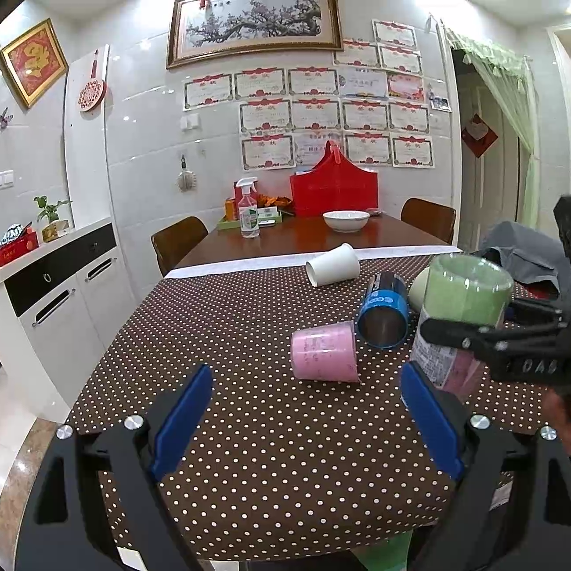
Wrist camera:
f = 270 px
**Question:** Does the pink cup near (x=325, y=356) have a width larger than 4 in?
**Answer:** No.

**Question:** Tell me the distance from the viewpoint to the white bowl. Reply in plain English.
**Answer:** Around 34.8 in.

**Question:** Looking at this photo, what's the depth of the pink cup near (x=325, y=356)? Reply in plain English.
**Answer:** The depth is 10.7 in.

**Question:** What's the z-distance of the blue cup near (x=384, y=314) from the camera? Reply in plain English.
**Answer:** About 13.1 in.

**Question:** Which is the more distant of the spray bottle and the white paper cup near (x=333, y=265)? Reply in plain English.
**Answer:** The spray bottle, by depth.

